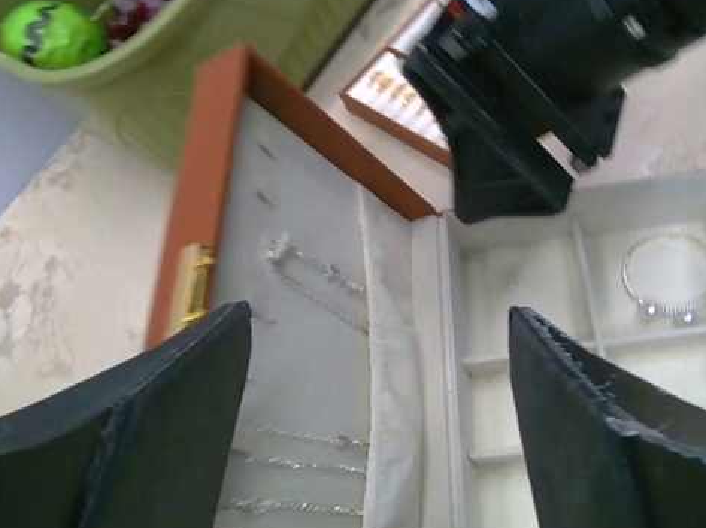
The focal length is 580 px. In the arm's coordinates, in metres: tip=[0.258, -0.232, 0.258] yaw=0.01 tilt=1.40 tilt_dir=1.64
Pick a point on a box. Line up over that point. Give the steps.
Box: pixel (378, 463)
Going straight down, the gripper lands at: (507, 465)
Offset right in the image ≈ -0.046 m
Offset up in the image ≈ -0.012 m
Image right, in the arm's axes = (cos(yaw), sin(yaw)) = (cos(0.01), sin(0.01)) = (1.000, 0.010)
Image up, in the arm's axes = (-sin(yaw), cos(yaw)) = (-0.010, 1.000)
Move = offset right × image right + offset up × image up = -0.046 × (1.000, 0.010) + (-0.012) × (-0.010, 1.000) = (-0.046, -0.012) m
Target = tip + move = (0.258, -0.232) + (-0.046, -0.012) = (0.212, -0.244) m
Length of the move = √((-0.046)² + (-0.012)²) = 0.048 m
Lined up before moving (within 0.02 m)? 0.048 ≥ 0.02, so no
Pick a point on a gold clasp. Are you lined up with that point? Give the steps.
Gold clasp: pixel (196, 261)
Going straight down, the gripper lands at: (507, 465)
Offset right in the image ≈ -0.067 m
Offset up in the image ≈ 0.032 m
Image right, in the arm's axes = (cos(yaw), sin(yaw)) = (cos(0.01), sin(0.01)) = (1.000, 0.010)
Image up, in the arm's axes = (-sin(yaw), cos(yaw)) = (-0.010, 1.000)
Move = offset right × image right + offset up × image up = -0.067 × (1.000, 0.010) + 0.032 × (-0.010, 1.000) = (-0.067, 0.031) m
Target = tip + move = (0.258, -0.232) + (-0.067, 0.031) = (0.191, -0.201) m
Length of the move = √((-0.067)² + 0.031²) = 0.074 m
Lined up (within 0.02 m)? 0.074 ≥ 0.02, so no
